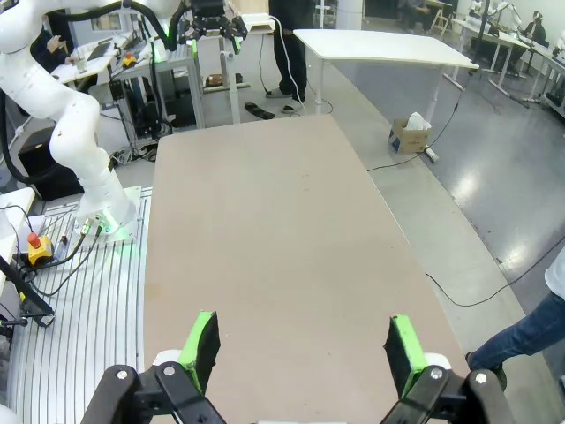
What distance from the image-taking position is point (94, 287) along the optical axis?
2.545ft

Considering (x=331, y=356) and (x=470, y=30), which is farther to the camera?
(x=470, y=30)

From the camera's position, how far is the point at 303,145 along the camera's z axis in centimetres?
95.4

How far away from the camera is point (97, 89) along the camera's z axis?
2108 millimetres

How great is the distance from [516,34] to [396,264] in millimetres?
5154

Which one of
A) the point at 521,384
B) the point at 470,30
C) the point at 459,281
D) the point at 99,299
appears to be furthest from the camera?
the point at 470,30

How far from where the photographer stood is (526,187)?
215.5 cm

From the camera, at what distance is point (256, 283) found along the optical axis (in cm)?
63.5

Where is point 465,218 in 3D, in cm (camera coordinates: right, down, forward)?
(125.8, -2.7, 193.0)

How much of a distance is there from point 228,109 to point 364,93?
1.468 meters

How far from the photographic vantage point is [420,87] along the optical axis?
3346mm

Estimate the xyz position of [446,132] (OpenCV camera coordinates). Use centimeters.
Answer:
(156.6, -86.6, 267.2)

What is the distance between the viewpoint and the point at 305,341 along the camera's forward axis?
552 millimetres

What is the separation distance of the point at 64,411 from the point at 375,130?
2790 millimetres

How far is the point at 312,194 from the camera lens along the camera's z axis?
31.76 inches

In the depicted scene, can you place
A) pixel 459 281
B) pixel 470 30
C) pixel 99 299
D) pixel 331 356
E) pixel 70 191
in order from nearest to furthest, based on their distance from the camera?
pixel 331 356
pixel 99 299
pixel 459 281
pixel 70 191
pixel 470 30

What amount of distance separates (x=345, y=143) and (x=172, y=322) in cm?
72.0

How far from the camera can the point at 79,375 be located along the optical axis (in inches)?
23.70

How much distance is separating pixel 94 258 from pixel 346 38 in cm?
192.7

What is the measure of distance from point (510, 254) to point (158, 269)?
207.6 cm

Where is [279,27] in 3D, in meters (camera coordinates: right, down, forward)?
(-0.024, -1.429, 2.024)

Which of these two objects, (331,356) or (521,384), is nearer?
(331,356)
